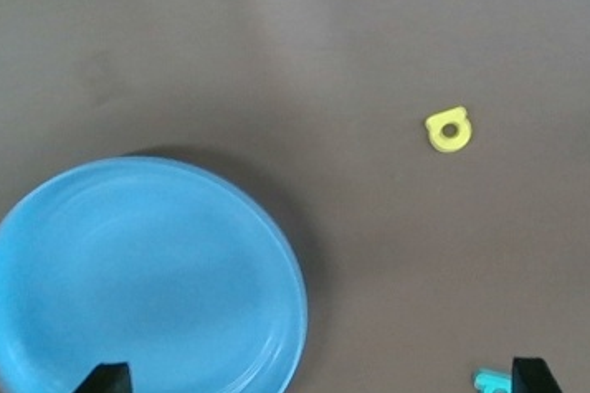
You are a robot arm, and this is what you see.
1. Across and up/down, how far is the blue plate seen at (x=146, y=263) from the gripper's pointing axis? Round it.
13 centimetres left, 4 centimetres down.
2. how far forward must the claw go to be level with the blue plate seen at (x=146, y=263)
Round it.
24 centimetres.
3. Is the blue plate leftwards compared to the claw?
Yep.
